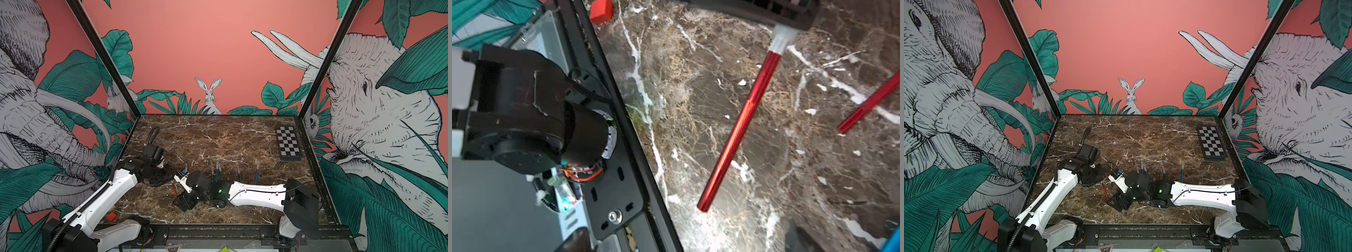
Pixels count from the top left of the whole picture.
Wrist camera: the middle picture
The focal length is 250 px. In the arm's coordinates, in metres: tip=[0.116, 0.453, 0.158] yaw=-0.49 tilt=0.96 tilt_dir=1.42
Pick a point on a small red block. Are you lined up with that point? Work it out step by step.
Small red block: at (600, 11)
Going straight down, the gripper lands at: (758, 225)
Gap right in the image ≈ -0.199 m
Gap up in the image ≈ 0.265 m
Image right, in the arm's axes = (cos(yaw), sin(yaw)) = (cos(-0.49), sin(-0.49)) = (0.882, -0.471)
Image up, in the arm's axes = (-sin(yaw), cos(yaw)) = (0.471, 0.882)
Move = gap right · image right + gap up · image up = -0.199 · (0.882, -0.471) + 0.265 · (0.471, 0.882) = (-0.051, 0.327) m
Target = tip + move = (0.116, 0.453) + (-0.051, 0.327) = (0.065, 0.780) m
Length of the move = √((-0.051)² + 0.327²) = 0.331 m
Lined up (within 0.02 m)? 0.331 ≥ 0.02, so no
